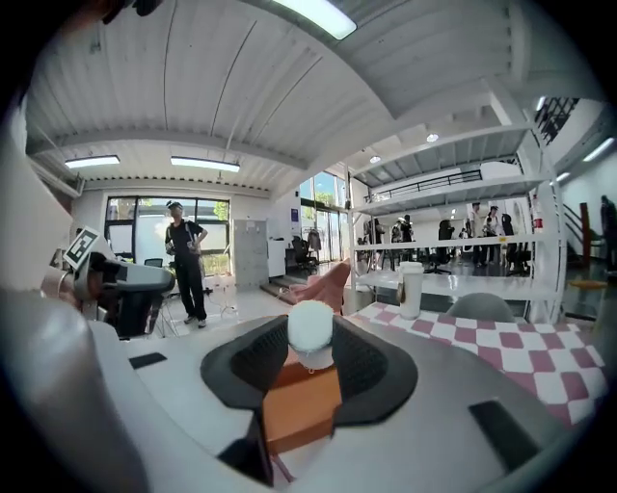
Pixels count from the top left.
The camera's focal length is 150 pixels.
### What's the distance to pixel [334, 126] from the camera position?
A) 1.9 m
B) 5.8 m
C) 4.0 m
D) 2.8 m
A)

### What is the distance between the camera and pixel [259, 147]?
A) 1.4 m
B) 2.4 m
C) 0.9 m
B)

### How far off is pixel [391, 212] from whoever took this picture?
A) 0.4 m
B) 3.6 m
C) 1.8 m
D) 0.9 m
C)

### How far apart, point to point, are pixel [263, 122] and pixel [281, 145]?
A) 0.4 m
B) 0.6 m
B)

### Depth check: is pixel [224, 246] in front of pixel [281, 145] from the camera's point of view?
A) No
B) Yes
A)

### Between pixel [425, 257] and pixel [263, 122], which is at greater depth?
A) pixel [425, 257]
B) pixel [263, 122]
A)

